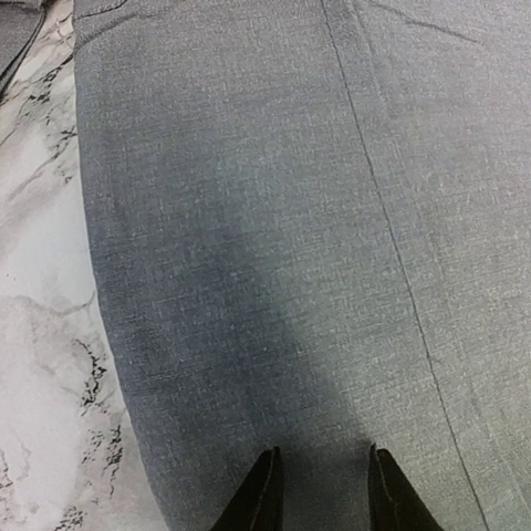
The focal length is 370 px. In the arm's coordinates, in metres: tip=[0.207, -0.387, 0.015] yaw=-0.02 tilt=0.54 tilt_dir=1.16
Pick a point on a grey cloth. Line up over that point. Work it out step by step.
Grey cloth: pixel (377, 220)
Where the gripper would land: (322, 461)
Offset right in the image ≈ 0.018 m
Offset up in the image ≈ 0.068 m
Image right, in the arm's axes = (cos(yaw), sin(yaw)) = (cos(-0.02), sin(-0.02)) = (1.000, -0.020)
Image up, in the arm's axes = (-sin(yaw), cos(yaw)) = (0.020, 1.000)
Move = offset right × image right + offset up × image up = 0.018 × (1.000, -0.020) + 0.068 × (0.020, 1.000) = (0.019, 0.068) m
Goal = tip + move = (0.207, -0.387) + (0.019, 0.068) = (0.226, -0.319) m
Distance to move = √(0.019² + 0.068²) = 0.071 m
Lined up to begin with (within 0.02 m)? 0.071 ≥ 0.02, so no
